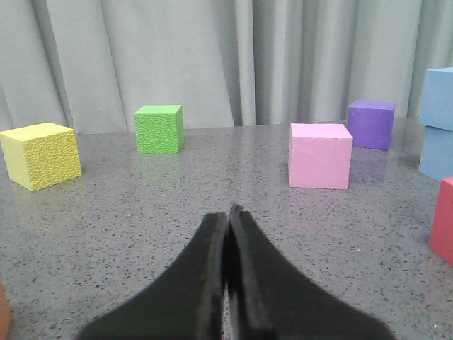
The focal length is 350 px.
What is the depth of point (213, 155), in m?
0.500
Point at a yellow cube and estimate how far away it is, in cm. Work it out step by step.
Location: (42, 156)
Edge pixels: (6, 163), (77, 149)
Size in pixels = √((77 − 6)² + (163 − 149)²) = 72 px
Actual size ≈ 8.4 cm
Depth = focal length × actual size ÷ size in pixels = 350 × 8.4 ÷ 72 = 40.8 cm
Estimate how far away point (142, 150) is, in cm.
51.2
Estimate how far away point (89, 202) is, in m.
0.364
